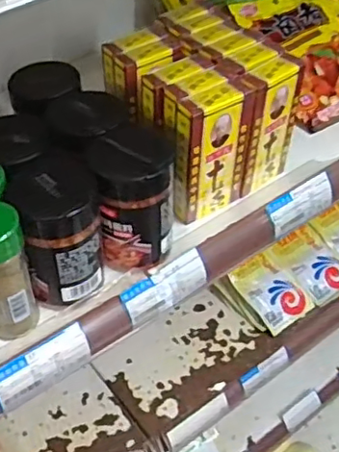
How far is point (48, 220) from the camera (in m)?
0.423
